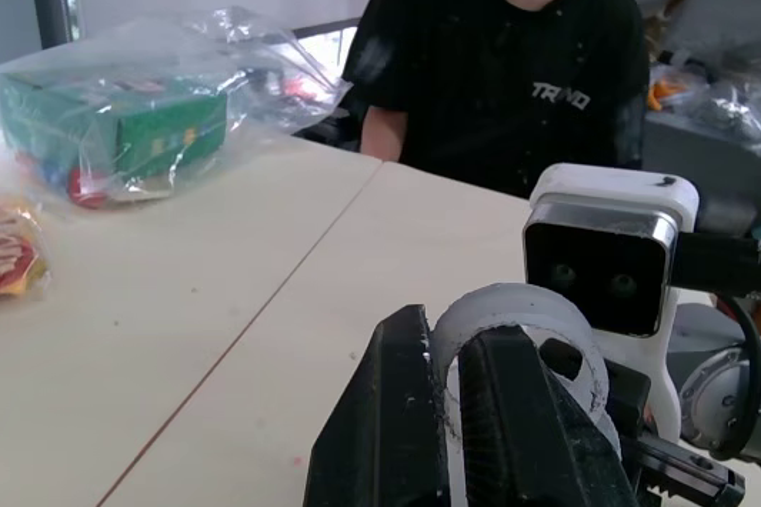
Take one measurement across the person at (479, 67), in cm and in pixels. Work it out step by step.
True span ≈ 47.5 cm
Opposite edges: (344, 67), (648, 67)
Span in the image = 648 - 344 = 304 px
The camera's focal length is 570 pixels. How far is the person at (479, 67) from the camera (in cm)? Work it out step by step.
Depth = focal length · true span / span in the image = 570 · 47.5 / 304 = 89.1 cm
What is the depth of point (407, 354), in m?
0.077
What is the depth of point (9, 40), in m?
0.743
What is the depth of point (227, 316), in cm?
40.1
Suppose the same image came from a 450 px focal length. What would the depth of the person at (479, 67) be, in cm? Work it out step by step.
Depth = focal length · true span / span in the image = 450 · 47.5 / 304 = 70.3 cm
